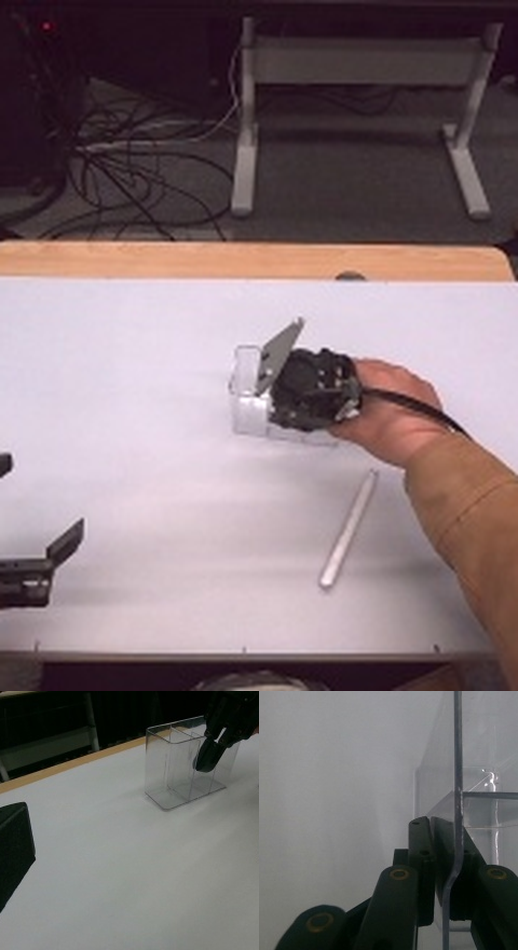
What is the distance between the camera and the point at 485,926 in centimetres?
It's roughly 6.2 cm from the lens.

The point at 264,935 is how far from the camera in centimetres?
The depth is 14.3 cm.

Farther one, the point at 430,866 or the point at 374,708?
Probably the point at 374,708.

Which is closest to the camera between the point at 394,883 and the point at 379,770?
Going with the point at 394,883.

Between the point at 264,935 and the point at 394,883, how far is it in centimetres?
approx 11.9 cm

Under 35 cm from the camera, the point at 365,785?
yes

